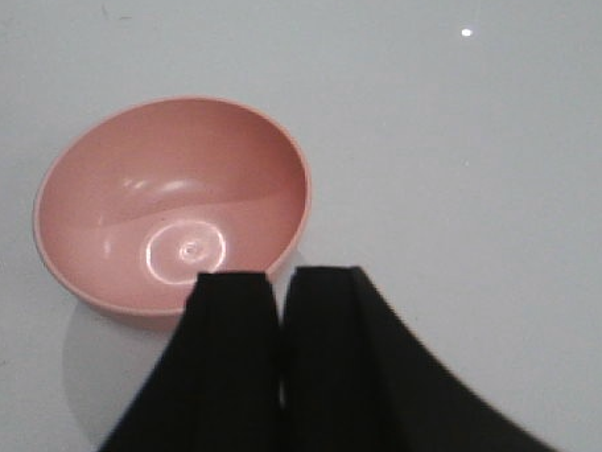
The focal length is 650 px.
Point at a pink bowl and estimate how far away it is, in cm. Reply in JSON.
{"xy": [170, 202], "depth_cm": 36.8}
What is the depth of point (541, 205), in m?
0.378
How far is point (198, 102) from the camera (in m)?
0.360
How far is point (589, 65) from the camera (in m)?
0.460
